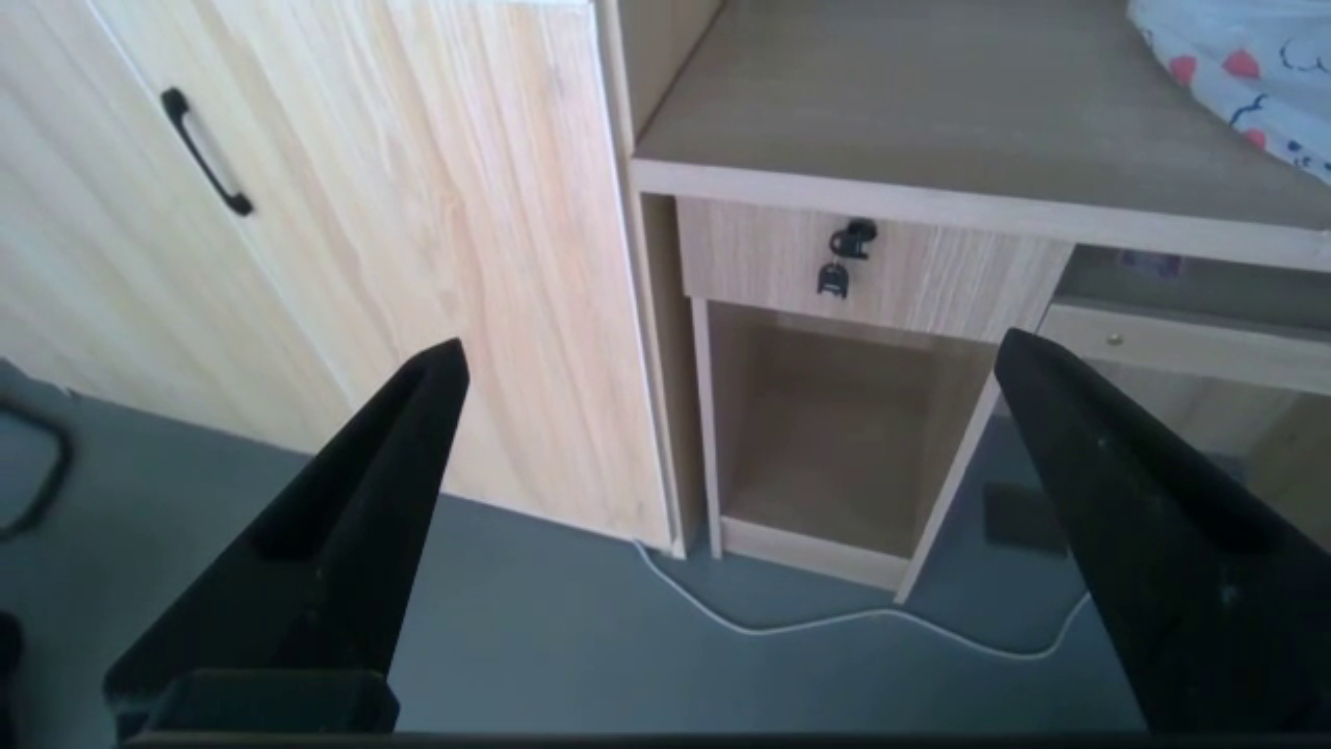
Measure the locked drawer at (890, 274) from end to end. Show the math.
Physical size ≈ 28.8 cm
Endpoints: (683, 249), (1051, 295)
Size in the image = √((1051 - 683)² + (295 - 249)²) = 371 px
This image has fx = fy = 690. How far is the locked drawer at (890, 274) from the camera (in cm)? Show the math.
Depth = focal length × physical size / size in the image = 690 × 28.8 / 371 = 53.6 cm
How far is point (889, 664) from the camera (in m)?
0.93
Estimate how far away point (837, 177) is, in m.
0.48
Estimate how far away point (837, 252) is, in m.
0.52
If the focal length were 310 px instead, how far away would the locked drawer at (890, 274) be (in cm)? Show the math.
Depth = focal length × physical size / size in the image = 310 × 28.8 / 371 = 24.1 cm
